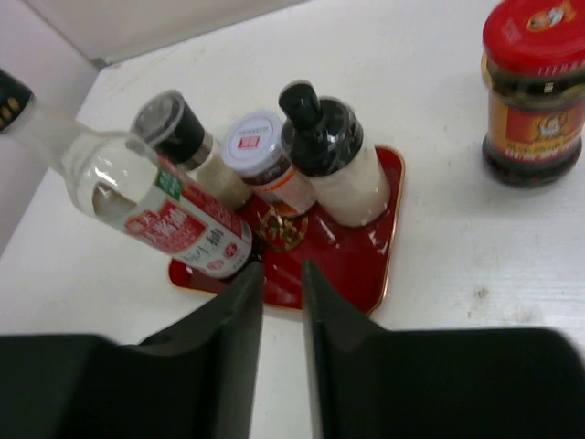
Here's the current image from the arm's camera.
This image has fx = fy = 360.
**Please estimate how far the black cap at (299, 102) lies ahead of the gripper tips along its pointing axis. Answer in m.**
0.122 meters from the fingertips.

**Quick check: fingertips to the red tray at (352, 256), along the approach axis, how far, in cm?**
10.4 centimeters ahead.

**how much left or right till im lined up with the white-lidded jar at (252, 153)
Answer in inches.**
Roughly 1.1 inches left.

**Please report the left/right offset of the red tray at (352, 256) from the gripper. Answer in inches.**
2.3 inches right, roughly.

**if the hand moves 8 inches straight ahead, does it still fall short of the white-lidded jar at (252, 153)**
no

